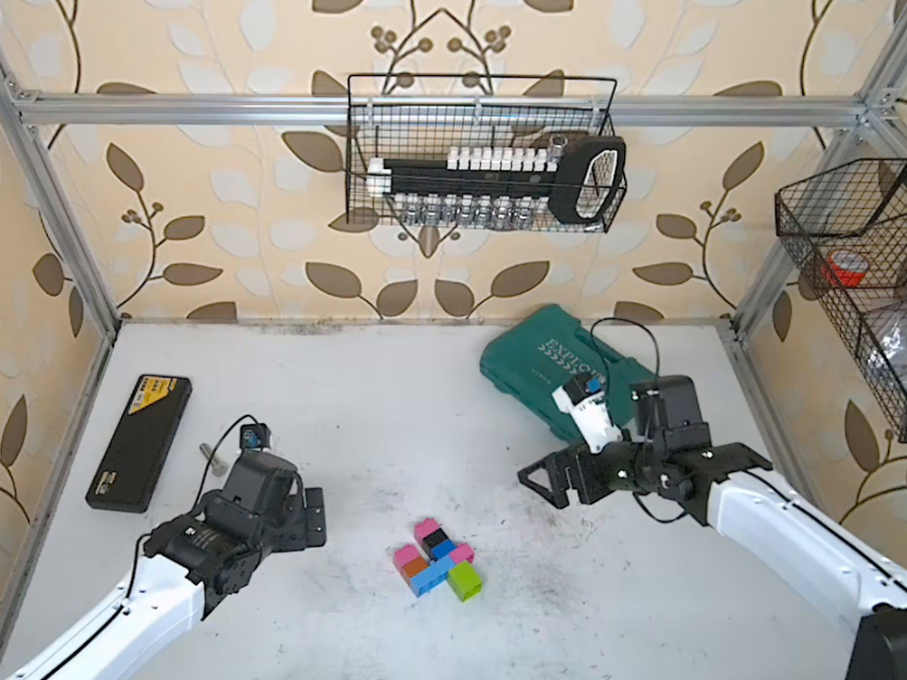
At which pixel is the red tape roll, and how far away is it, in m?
(846, 266), 0.816 m
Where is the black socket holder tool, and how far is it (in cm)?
(580, 180), 84.9 cm
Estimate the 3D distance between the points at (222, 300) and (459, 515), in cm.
59.3
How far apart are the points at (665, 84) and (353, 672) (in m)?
0.89
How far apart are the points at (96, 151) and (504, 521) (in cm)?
82.2
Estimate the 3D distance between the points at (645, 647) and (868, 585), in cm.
43.9
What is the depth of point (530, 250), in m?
1.14
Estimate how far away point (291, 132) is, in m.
0.98
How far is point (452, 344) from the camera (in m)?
1.21
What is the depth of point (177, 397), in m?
1.10
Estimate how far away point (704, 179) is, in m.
1.04
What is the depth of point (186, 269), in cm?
117.9
